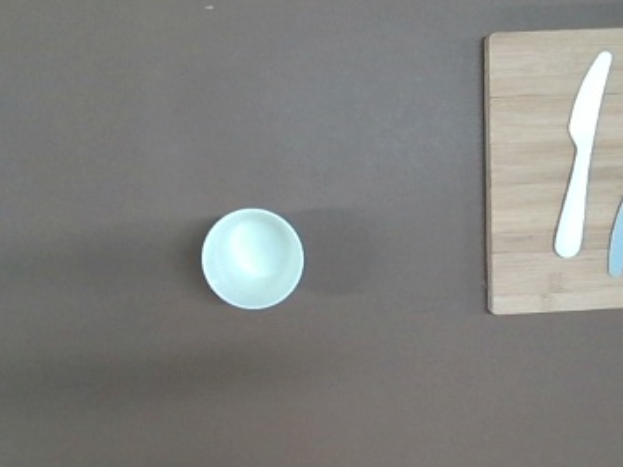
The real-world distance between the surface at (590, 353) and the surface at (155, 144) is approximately 42.8 centimeters.
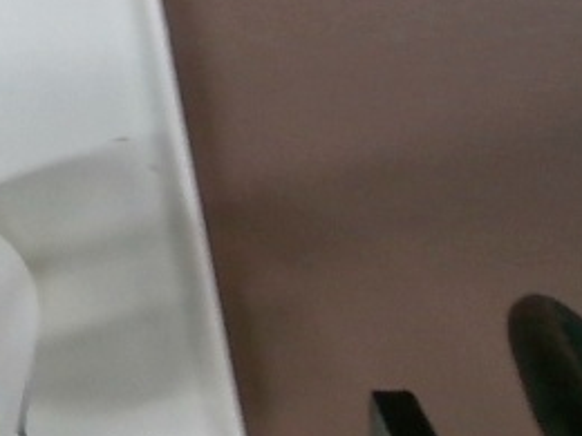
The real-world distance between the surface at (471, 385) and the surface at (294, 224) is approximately 7.1 centimeters.
